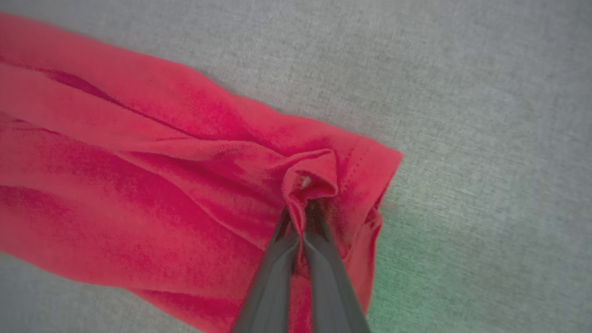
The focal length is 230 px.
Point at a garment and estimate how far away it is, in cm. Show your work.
Location: (157, 167)
Edge pixels: (132, 292), (214, 82)
Apparent size = sqrt((214 - 132)^2 + (292 - 82)^2) = 225 px
Physical size ≈ 11.7 cm
Depth = focal length * physical size / apparent size = 230 * 11.7 / 225 = 12.0 cm
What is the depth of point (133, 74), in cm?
11.5
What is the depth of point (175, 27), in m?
0.126
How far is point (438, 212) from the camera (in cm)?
10.6
